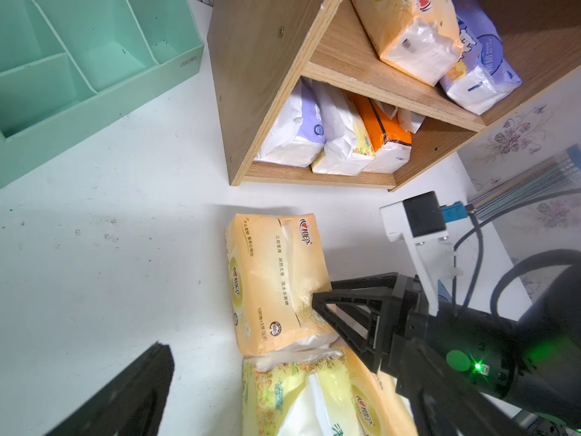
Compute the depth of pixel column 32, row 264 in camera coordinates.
around 7.8 inches

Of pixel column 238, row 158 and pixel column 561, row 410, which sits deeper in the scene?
pixel column 238, row 158

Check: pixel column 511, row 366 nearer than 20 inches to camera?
yes

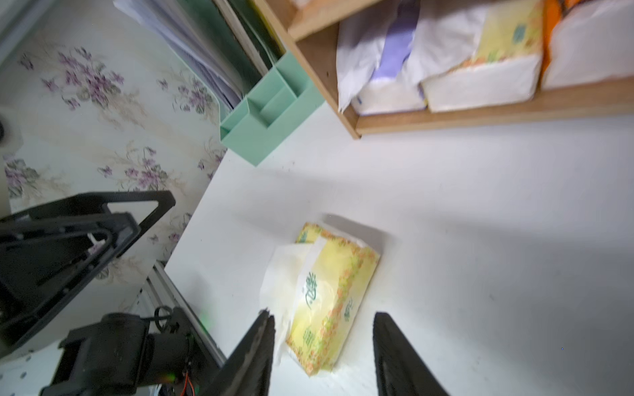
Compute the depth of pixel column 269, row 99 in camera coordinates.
around 17.8 inches

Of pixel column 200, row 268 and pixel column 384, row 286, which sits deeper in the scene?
pixel column 200, row 268

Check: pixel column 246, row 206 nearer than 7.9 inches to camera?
no

